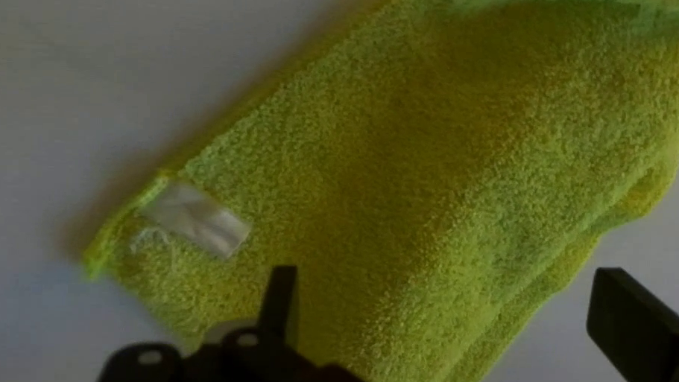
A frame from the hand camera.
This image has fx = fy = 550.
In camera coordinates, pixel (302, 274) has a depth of 221 mm.
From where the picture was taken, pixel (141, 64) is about 198 mm away.
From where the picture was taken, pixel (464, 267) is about 220 mm away.
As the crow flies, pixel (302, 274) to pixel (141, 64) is 100 mm.
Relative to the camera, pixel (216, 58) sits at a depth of 201 mm.
